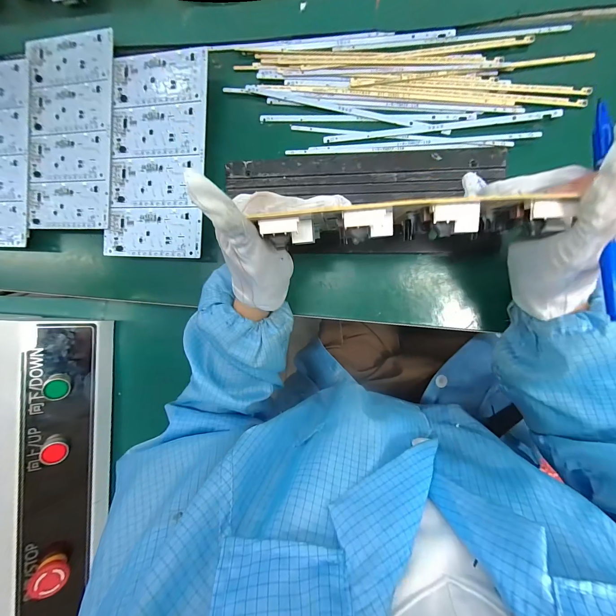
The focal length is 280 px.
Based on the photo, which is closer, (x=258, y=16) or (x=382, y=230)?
(x=382, y=230)

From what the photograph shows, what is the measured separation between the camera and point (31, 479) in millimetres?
353

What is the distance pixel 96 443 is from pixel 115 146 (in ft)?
1.252

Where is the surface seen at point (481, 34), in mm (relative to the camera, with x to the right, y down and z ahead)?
(167, -262, 272)

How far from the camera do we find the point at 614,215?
0.491 ft

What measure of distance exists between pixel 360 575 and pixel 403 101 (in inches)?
14.98

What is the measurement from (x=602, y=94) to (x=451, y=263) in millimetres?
190

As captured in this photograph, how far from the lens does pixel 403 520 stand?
6.72 inches

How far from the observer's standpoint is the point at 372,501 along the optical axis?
18.2 cm

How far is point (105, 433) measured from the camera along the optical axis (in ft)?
1.320

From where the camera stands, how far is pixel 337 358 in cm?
45.6

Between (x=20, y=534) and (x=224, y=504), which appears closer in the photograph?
(x=224, y=504)

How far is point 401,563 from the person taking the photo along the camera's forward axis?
6.08 inches

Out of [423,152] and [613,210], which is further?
[423,152]

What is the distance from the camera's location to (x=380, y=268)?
1.019ft

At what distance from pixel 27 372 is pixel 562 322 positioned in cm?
55.6

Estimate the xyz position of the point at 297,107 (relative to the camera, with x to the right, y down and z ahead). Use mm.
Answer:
(-11, -216, 306)

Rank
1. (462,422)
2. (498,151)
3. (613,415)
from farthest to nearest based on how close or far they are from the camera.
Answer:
(462,422) > (498,151) > (613,415)

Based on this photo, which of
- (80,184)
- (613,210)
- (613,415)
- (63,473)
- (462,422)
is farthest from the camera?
(63,473)

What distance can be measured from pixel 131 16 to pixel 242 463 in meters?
0.496

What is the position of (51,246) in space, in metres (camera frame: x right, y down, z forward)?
(-0.350, -0.084, 0.387)

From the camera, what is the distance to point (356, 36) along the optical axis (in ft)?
0.960

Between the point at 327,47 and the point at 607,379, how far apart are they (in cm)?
39.5
